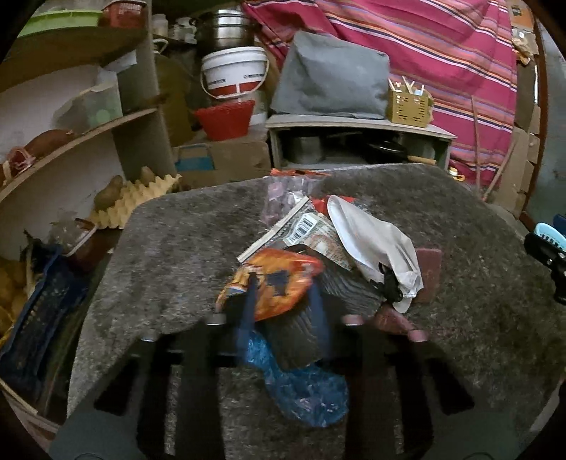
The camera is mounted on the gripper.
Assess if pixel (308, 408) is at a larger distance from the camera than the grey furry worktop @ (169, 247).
no

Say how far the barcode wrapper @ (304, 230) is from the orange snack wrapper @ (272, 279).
9.6 centimeters

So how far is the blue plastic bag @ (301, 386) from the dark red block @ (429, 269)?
16.1 centimeters

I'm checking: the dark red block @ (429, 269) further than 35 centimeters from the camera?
no

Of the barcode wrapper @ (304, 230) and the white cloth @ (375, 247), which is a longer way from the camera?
the barcode wrapper

